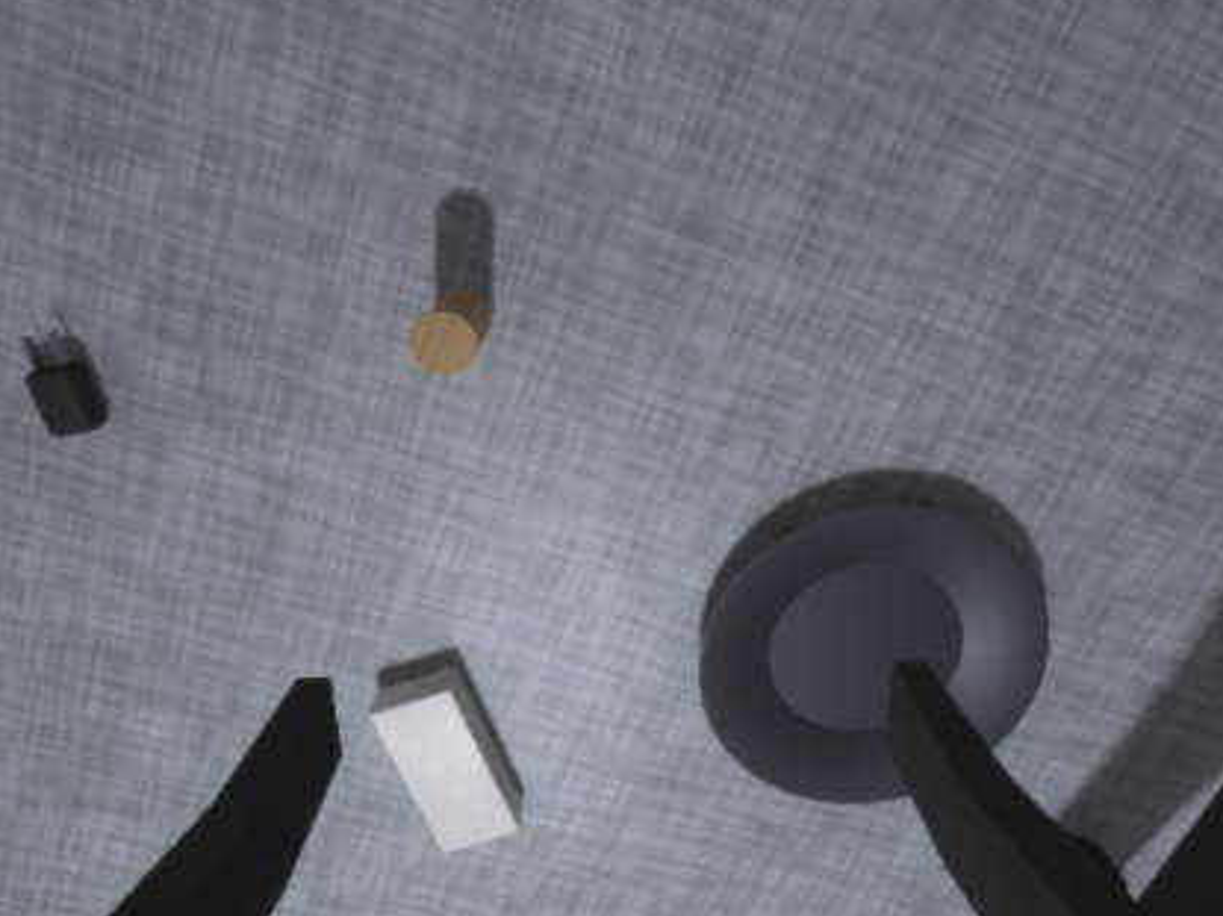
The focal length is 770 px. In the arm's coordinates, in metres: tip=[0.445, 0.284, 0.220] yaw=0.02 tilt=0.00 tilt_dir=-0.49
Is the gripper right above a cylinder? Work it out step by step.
Cylinder: pixel (452, 331)
Spot straight below the gripper: (604, 360)
Gap right in the image: about -0.063 m
Gap up in the image: about 0.027 m
Image right, in the arm's axes = (cos(yaw), sin(yaw)) = (cos(0.02), sin(0.02)) = (1.000, 0.020)
Image up, in the arm's axes = (-sin(yaw), cos(yaw)) = (-0.020, 1.000)
Move = gap right * image right + gap up * image up = -0.063 * (1.000, 0.020) + 0.027 * (-0.020, 1.000) = (-0.064, 0.026) m
New position = tip + move = (0.445, 0.284) + (-0.064, 0.026) = (0.381, 0.310) m
Distance to move = sqrt((-0.064)^2 + 0.026^2) = 0.069 m
Lined up (within 0.02 m)? 0.069 >= 0.02, so no
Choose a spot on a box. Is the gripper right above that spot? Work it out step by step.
Box: pixel (446, 758)
Spot straight below the gripper: (604, 360)
Gap right in the image: about -0.091 m
Gap up in the image: about -0.221 m
Image right, in the arm's axes = (cos(yaw), sin(yaw)) = (cos(0.02), sin(0.02)) = (1.000, 0.020)
Image up, in the arm's axes = (-sin(yaw), cos(yaw)) = (-0.020, 1.000)
Move = gap right * image right + gap up * image up = -0.091 * (1.000, 0.020) + (-0.221) * (-0.020, 1.000) = (-0.087, -0.223) m
New position = tip + move = (0.445, 0.284) + (-0.087, -0.223) = (0.358, 0.061) m
Distance to move = sqrt((-0.087)^2 + (-0.223)^2) = 0.239 m
Lined up (within 0.02 m)? 0.239 >= 0.02, so no
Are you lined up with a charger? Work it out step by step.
Charger: pixel (63, 390)
Spot straight below the gripper: (604, 360)
Gap right in the image: about -0.250 m
Gap up in the image: about -0.006 m
Image right, in the arm's axes = (cos(yaw), sin(yaw)) = (cos(0.02), sin(0.02)) = (1.000, 0.020)
Image up, in the arm's axes = (-sin(yaw), cos(yaw)) = (-0.020, 1.000)
Move = gap right * image right + gap up * image up = -0.250 * (1.000, 0.020) + (-0.006) * (-0.020, 1.000) = (-0.250, -0.011) m
New position = tip + move = (0.445, 0.284) + (-0.250, -0.011) = (0.195, 0.273) m
Distance to move = sqrt((-0.250)^2 + (-0.011)^2) = 0.250 m
Lined up (within 0.02 m)? 0.250 >= 0.02, so no
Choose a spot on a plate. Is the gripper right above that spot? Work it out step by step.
Plate: pixel (844, 634)
Spot straight below the gripper: (604, 360)
Gap right in the image: about 0.132 m
Gap up in the image: about -0.161 m
Image right, in the arm's axes = (cos(yaw), sin(yaw)) = (cos(0.02), sin(0.02)) = (1.000, 0.020)
Image up, in the arm's axes = (-sin(yaw), cos(yaw)) = (-0.020, 1.000)
Move = gap right * image right + gap up * image up = 0.132 * (1.000, 0.020) + (-0.161) * (-0.020, 1.000) = (0.135, -0.158) m
New position = tip + move = (0.445, 0.284) + (0.135, -0.158) = (0.580, 0.126) m
Distance to move = sqrt(0.135^2 + (-0.158)^2) = 0.208 m
Lined up (within 0.02 m)? 0.208 >= 0.02, so no
